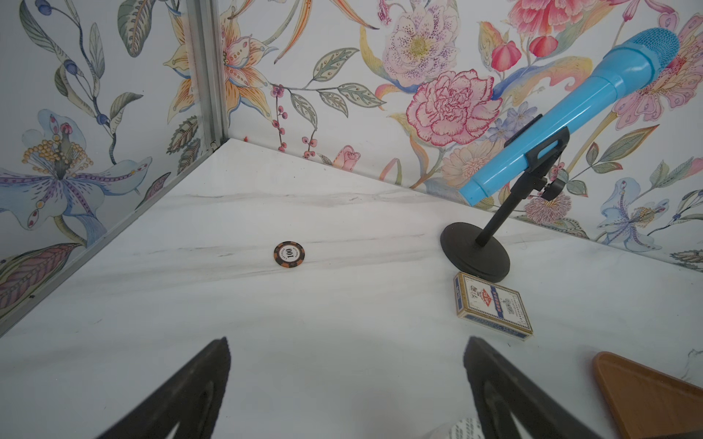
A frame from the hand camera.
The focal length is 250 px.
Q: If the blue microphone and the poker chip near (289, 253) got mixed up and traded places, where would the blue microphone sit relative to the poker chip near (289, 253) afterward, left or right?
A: left
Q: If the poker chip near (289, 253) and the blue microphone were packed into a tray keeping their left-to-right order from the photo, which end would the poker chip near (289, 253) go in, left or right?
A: left
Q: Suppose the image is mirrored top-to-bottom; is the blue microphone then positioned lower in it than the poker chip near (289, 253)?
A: yes
